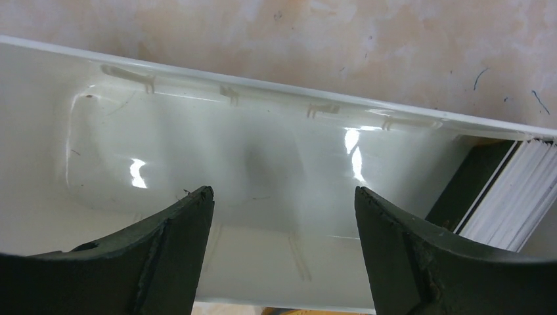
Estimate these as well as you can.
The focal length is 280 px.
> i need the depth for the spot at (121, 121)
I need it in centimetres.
I'd say 18.7 centimetres.
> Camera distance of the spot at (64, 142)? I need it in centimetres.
I'd estimate 18.5 centimetres.
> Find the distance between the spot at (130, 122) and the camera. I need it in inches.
Somewhere near 7.4 inches.
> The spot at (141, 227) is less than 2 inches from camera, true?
No
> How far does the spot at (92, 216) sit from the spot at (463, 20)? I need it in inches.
11.6 inches
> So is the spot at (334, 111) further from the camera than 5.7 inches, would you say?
Yes
